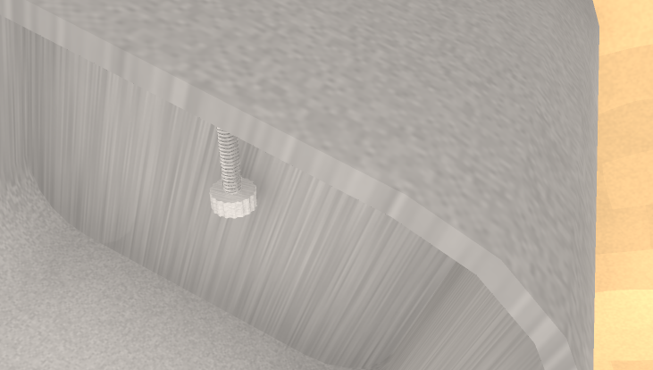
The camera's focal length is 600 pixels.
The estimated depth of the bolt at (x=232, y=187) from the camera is 152 millimeters.
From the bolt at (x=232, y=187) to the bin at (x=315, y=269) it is 35 millimeters.
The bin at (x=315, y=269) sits 169 millimeters from the camera.
